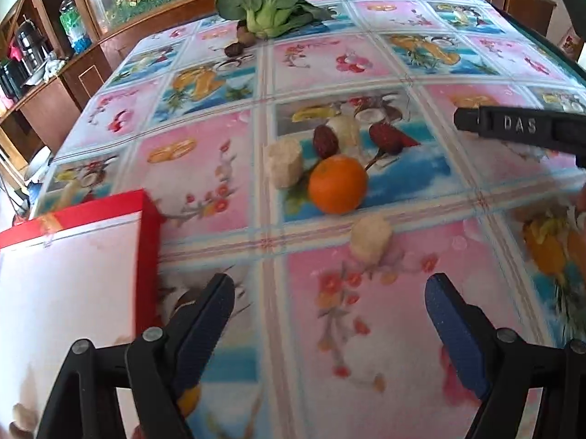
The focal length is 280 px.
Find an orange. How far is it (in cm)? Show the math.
Position in the image: (337, 181)
Edges: (334, 213), (340, 154)
Span in the image = sqrt((340 - 334)^2 + (213 - 154)^2) = 59 px
True span: about 3.3 cm
Depth = focal length * true span / span in the image = 280 * 3.3 / 59 = 15.7 cm
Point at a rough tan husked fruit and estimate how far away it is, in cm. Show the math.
Position in the image: (371, 235)
Edges: (357, 259), (381, 216)
Span in the image = sqrt((381 - 357)^2 + (259 - 216)^2) = 49 px
True span: about 2.6 cm
Depth = focal length * true span / span in the image = 280 * 2.6 / 49 = 14.9 cm
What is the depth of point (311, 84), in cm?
24.7
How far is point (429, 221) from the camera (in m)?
0.16
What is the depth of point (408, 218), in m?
0.16
